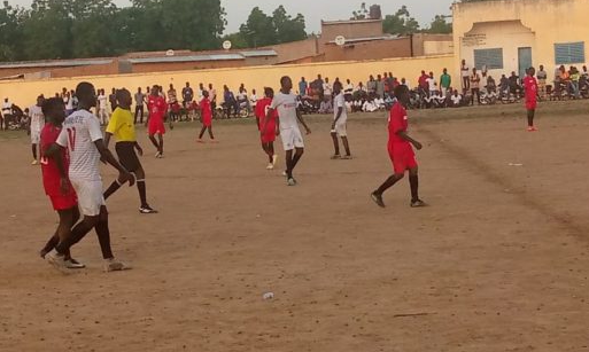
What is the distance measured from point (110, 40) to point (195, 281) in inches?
2648

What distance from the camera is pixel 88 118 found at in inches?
375

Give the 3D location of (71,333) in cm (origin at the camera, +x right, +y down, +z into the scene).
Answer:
(-152, 107, 746)

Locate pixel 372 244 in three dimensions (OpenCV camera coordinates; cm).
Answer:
(76, 67, 1071)

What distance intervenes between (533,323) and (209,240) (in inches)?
195

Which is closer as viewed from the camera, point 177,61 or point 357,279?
point 357,279

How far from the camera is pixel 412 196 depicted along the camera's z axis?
13.4m

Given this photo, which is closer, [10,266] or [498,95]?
[10,266]

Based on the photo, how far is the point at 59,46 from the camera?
73.0m

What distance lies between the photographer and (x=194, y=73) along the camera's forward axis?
4552 centimetres

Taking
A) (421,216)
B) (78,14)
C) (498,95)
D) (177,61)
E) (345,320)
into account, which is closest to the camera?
(345,320)

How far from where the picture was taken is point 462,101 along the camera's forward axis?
3918cm

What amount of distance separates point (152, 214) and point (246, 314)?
6297 mm

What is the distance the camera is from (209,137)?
2983 centimetres

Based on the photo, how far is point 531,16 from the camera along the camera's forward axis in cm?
4192

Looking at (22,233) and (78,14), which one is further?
(78,14)

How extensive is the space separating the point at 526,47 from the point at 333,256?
33820 mm

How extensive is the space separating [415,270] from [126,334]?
2.86 m

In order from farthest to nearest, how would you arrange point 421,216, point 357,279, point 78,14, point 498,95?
point 78,14, point 498,95, point 421,216, point 357,279

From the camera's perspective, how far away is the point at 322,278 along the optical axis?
907 cm

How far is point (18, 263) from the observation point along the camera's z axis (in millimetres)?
10465

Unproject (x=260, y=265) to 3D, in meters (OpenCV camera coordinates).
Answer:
(-0.31, 0.80, 9.80)

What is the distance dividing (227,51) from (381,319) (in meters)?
51.7
